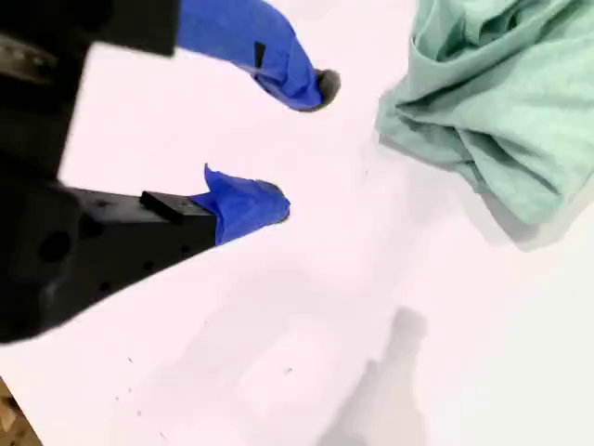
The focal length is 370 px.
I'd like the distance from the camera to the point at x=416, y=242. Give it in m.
0.177 m
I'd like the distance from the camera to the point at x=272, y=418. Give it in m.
0.184 m
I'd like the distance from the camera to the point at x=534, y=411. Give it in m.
0.126 m
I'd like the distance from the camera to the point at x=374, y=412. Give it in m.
0.157 m
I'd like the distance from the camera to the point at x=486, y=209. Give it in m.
0.162 m
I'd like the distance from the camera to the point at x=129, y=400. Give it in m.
0.252 m
